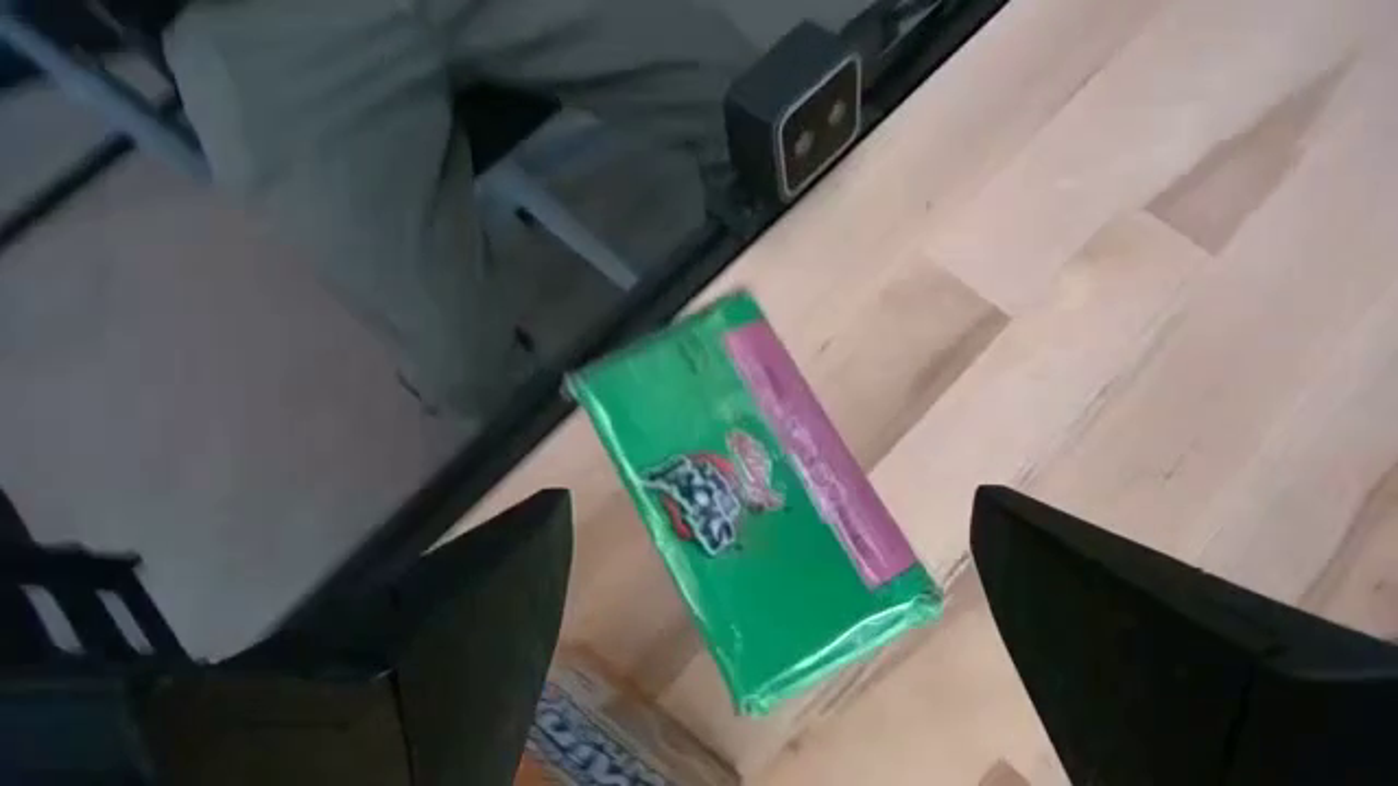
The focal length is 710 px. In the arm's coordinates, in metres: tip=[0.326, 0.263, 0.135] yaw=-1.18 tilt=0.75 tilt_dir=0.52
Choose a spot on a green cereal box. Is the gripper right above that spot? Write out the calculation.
Green cereal box: pixel (752, 514)
Going straight down, the gripper lands at: (783, 545)
Offset right in the image ~ -0.005 m
Offset up in the image ~ 0.005 m
Image right, in the arm's axes = (cos(yaw), sin(yaw)) = (cos(-1.18), sin(-1.18)) = (0.381, -0.925)
Image up, in the arm's axes = (-sin(yaw), cos(yaw)) = (0.925, 0.381)
Move = offset right * image right + offset up * image up = -0.005 * (0.381, -0.925) + 0.005 * (0.925, 0.381) = (0.003, 0.007) m
Target = tip + move = (0.326, 0.263) + (0.003, 0.007) = (0.329, 0.270) m
Distance to move = sqrt(0.003**2 + 0.007**2) = 0.008 m
Lined up (within 0.02 m)? 0.008 < 0.02, so yes
